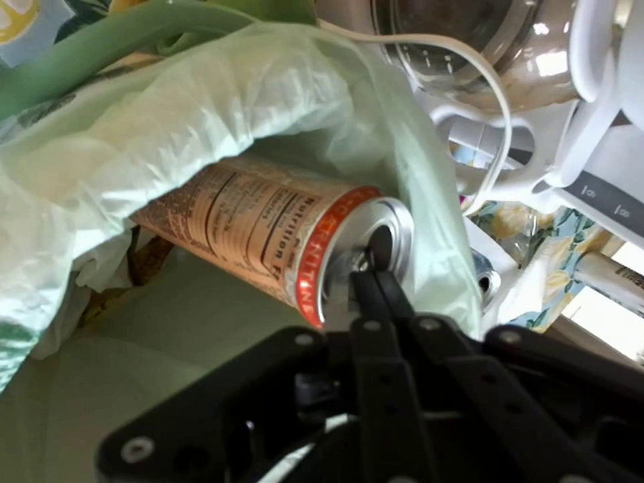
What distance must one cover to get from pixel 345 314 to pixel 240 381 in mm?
65

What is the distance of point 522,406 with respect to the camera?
92 mm

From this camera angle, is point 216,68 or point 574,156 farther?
point 574,156

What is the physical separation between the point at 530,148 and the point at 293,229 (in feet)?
0.675

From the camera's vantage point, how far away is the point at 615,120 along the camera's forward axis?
0.936 feet

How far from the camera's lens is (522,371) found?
0.384 ft

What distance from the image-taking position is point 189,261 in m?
0.339

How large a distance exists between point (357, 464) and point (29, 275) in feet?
0.324

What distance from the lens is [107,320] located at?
0.336m

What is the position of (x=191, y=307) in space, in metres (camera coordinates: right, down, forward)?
(-0.085, 0.043, 0.313)

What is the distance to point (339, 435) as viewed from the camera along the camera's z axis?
0.093 meters

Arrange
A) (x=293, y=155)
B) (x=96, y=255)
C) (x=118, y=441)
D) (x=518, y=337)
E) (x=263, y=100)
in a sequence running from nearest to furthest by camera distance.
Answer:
(x=118, y=441)
(x=518, y=337)
(x=263, y=100)
(x=293, y=155)
(x=96, y=255)

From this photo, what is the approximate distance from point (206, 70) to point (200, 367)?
0.633ft

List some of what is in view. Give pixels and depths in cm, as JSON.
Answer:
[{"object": "brown can", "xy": [243, 224], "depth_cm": 17.4}]

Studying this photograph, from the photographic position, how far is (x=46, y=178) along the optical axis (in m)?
0.128

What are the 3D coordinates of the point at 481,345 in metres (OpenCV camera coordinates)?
(0.040, 0.026, 0.126)

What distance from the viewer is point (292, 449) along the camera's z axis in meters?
0.115

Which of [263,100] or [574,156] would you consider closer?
[263,100]
